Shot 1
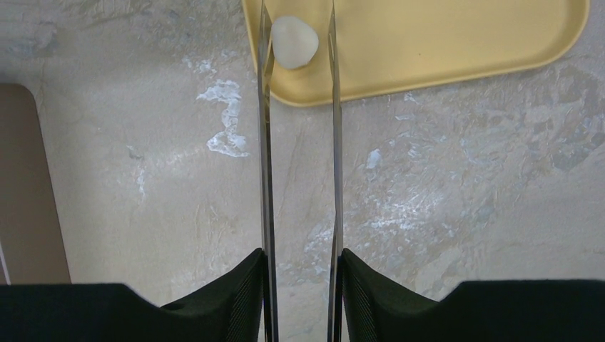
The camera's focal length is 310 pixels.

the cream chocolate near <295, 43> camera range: 22.0 centimeters
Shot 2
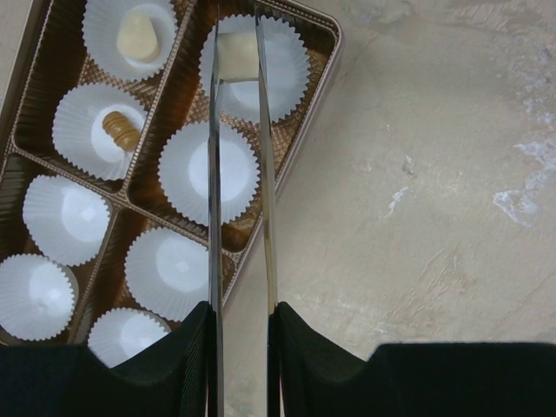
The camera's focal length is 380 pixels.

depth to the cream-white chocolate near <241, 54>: 16.8 centimeters
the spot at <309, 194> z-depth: 29.1 centimeters
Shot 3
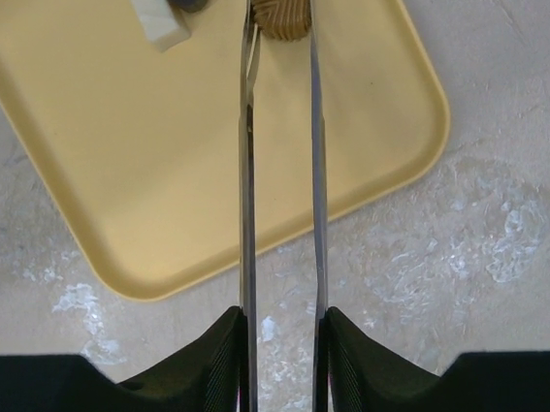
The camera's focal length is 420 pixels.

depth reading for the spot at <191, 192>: 25.0 centimeters
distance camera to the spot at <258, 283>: 25.4 centimeters
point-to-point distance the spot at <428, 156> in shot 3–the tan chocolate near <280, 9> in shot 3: 10.8 centimeters
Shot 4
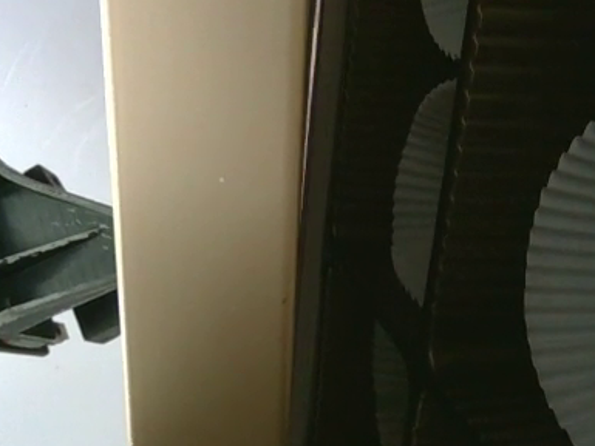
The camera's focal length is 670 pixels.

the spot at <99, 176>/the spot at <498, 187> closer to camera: the spot at <498, 187>
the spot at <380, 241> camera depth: 25.4 centimeters
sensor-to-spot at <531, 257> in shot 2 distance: 28.0 centimeters
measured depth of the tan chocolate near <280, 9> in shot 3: 21.1 centimeters
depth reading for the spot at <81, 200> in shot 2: 29.4 centimeters
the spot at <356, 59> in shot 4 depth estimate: 24.5 centimeters
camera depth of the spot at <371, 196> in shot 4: 25.9 centimeters
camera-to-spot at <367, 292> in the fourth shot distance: 26.9 centimeters
